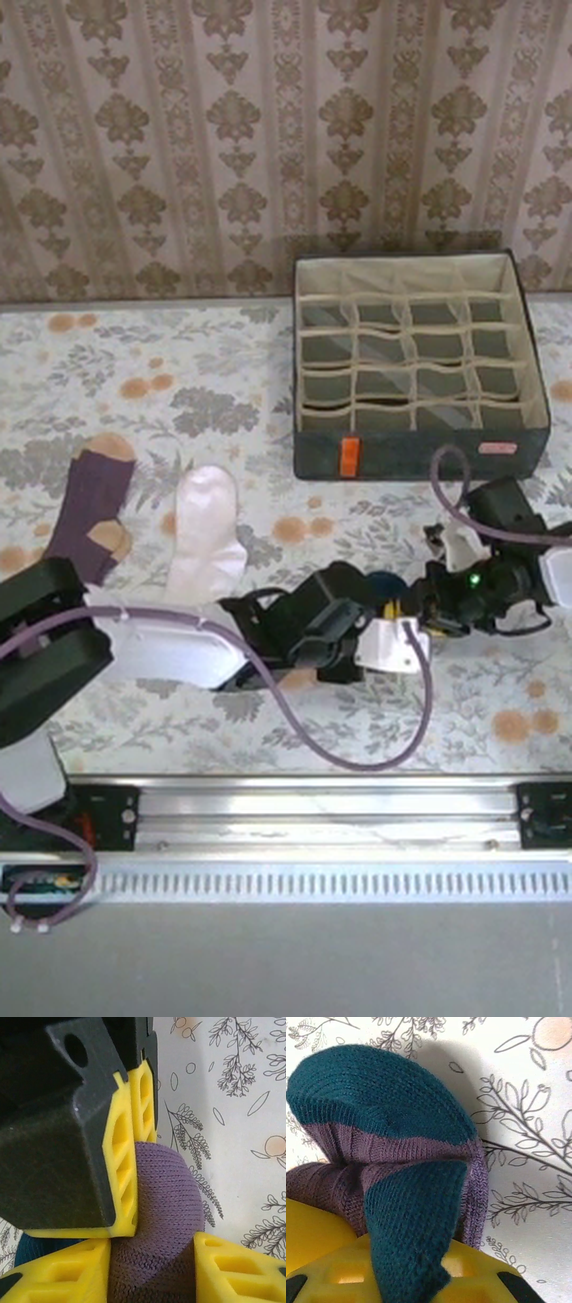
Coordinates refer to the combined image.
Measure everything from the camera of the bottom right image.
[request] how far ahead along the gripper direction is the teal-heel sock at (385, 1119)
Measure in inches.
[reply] The teal-heel sock at (385, 1119) is 0.6 in ahead.
